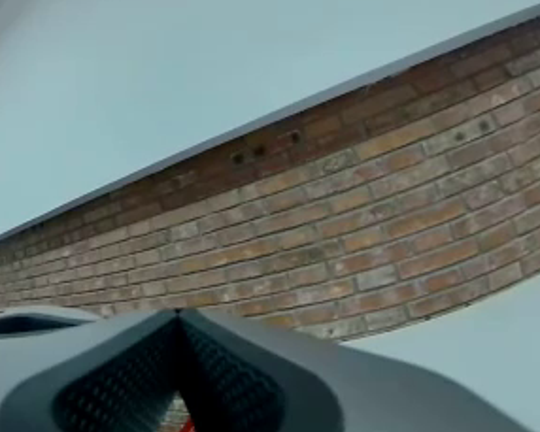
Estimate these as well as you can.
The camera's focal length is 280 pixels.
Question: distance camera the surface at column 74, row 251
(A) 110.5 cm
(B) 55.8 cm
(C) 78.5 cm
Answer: A

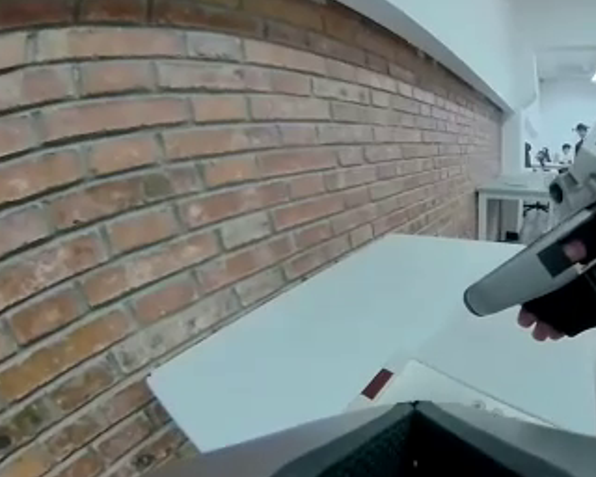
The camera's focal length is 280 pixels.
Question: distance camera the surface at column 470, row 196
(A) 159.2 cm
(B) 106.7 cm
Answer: A

